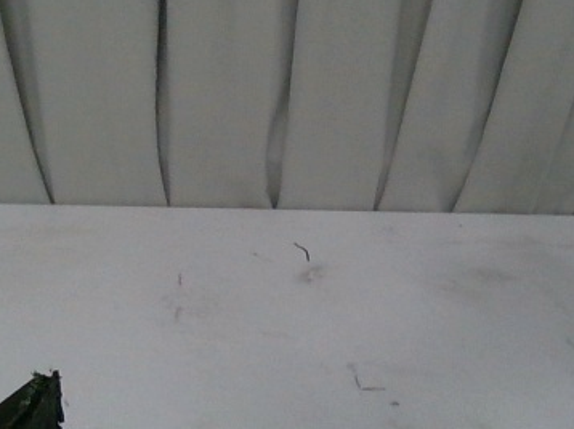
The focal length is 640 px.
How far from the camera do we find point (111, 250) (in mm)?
607

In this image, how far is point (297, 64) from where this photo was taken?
1.946 feet

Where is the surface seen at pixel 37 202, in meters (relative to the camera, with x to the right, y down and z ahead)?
(-0.264, -0.013, 0.664)

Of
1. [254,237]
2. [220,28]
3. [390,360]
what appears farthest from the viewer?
[254,237]

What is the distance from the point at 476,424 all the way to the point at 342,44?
34.2cm

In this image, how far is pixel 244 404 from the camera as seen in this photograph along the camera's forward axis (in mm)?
442

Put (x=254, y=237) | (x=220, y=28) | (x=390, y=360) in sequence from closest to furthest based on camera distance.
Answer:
(x=390, y=360)
(x=220, y=28)
(x=254, y=237)

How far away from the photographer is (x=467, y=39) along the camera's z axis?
0.60 metres

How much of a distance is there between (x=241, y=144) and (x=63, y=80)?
179mm

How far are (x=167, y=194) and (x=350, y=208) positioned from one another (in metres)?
0.20

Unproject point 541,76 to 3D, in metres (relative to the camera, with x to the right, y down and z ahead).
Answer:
(0.238, -0.129, 0.616)

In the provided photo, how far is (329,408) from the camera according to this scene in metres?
0.44

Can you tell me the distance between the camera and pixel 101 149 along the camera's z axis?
2.075ft

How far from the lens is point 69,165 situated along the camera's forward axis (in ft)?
2.10

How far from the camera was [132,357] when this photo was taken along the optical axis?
478 millimetres

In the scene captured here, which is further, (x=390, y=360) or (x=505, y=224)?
(x=505, y=224)

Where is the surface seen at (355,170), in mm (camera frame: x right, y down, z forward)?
(70, -45, 670)

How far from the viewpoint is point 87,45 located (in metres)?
0.57

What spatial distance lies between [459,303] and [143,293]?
278 millimetres

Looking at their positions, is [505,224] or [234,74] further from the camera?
[505,224]

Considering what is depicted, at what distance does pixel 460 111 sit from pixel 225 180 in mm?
246

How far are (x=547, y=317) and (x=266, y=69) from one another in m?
0.33

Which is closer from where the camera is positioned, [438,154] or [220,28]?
[220,28]
